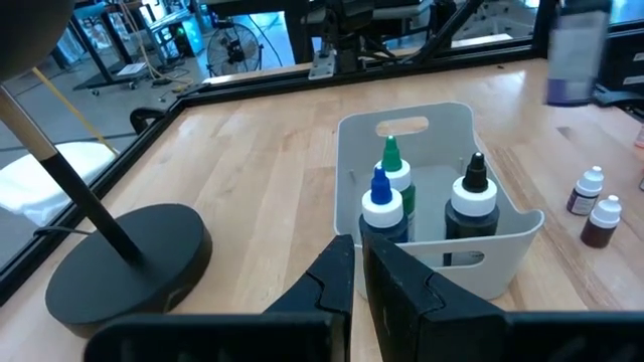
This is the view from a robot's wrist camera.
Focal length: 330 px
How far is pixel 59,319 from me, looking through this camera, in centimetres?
About 27.8 centimetres.

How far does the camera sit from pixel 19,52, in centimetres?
About 19.2 centimetres.

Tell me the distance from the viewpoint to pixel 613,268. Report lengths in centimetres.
About 25.6 centimetres.

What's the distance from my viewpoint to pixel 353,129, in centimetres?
About 36.9 centimetres.

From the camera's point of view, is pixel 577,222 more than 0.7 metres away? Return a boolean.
False

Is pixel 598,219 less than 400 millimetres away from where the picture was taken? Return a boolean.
True

